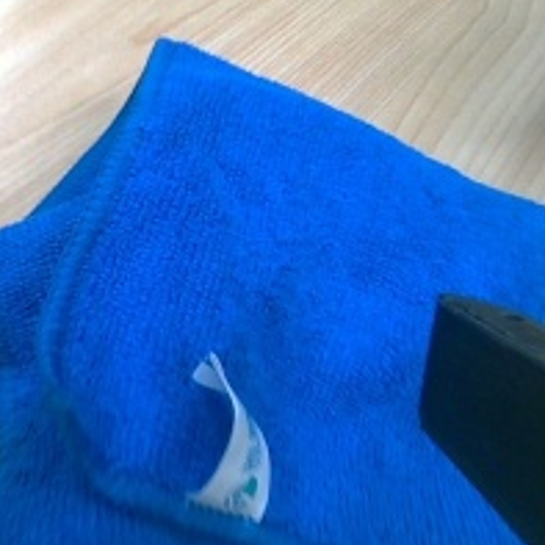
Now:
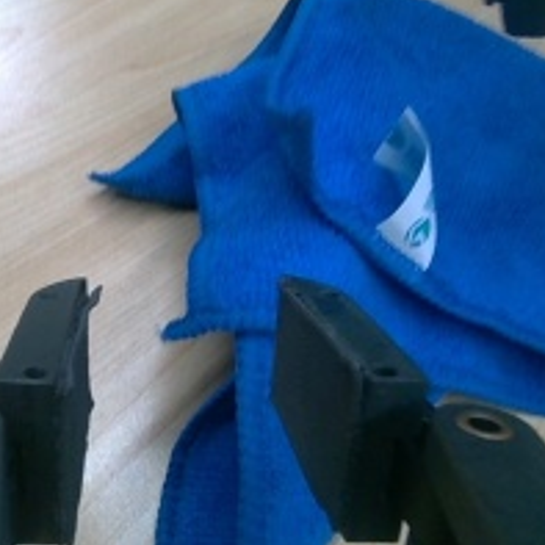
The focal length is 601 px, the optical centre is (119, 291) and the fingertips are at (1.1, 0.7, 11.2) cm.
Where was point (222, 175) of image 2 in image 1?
[24, 367]
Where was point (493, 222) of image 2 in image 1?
[361, 401]
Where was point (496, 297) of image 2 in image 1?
[355, 520]
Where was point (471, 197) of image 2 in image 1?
[335, 372]
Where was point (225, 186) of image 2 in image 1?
[26, 384]
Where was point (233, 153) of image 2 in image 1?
[33, 344]
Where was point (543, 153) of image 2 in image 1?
[425, 299]
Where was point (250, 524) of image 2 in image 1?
out of view
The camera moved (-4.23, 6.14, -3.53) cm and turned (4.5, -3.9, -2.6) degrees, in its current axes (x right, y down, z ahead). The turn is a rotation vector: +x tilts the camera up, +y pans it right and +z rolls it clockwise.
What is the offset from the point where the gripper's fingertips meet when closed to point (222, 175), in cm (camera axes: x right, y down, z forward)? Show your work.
Same point in image 1: (24, 367)
Lens distortion: small
Corrected for the turn = (24, 367) rotated by (-4.5, 3.9, 2.6) degrees = (60, 411)
Disparity in y = 411 − 175 = 236 px
Pixels from centre = 411 − 291 = 120 px
Depth = (focal length × move down − pixels from centre × move ahead) / disparity = (601 × 6.14 − 120 × (-3.53)) / 236 = (3690.14 − (-423.6)) / 236 = 4113.74 / 236 = 17.4 cm
Right of the camera = (x − centre x) × depth / focal length = (222 − 119) × 17.4 / 601 = 3.0 cm
Down from the camera = (y − centre y) × depth / focal length = (175 − 291) × 17.4 / 601 = -3.4 cm
From the fingertips = (right, down, depth) − fingertips = (3.0, -3.4, 17.4) − (1.1, 0.7, 11.2) = (1.9, -4.1, 6.2) cm
Between the fingers? no
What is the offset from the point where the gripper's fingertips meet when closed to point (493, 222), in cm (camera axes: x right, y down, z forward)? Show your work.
Same point in image 1: (361, 401)
Lens distortion: small
Corrected for the turn = (361, 401) rotated by (-4.5, 3.9, 2.6) degrees = (408, 467)
Disparity in y = 467 − 222 = 245 px
Pixels from centre = 467 − 291 = 176 px
Depth = (focal length × move down − pixels from centre × move ahead) / disparity = (601 × 6.14 − 176 × (-3.53)) / 245 = (3690.14 − (-621.28)) / 245 = 4311.42 / 245 = 17.6 cm
Right of the camera = (x − centre x) × depth / focal length = (493 − 119) × 17.6 / 601 = 11.0 cm
Down from the camera = (y − centre y) × depth / focal length = (222 − 291) × 17.6 / 601 = -2.0 cm
From the fingertips = (right, down, depth) − fingertips = (11.0, -2.0, 17.6) − (1.1, 0.7, 11.2) = (9.9, -2.7, 6.4) cm
Between the fingers? no
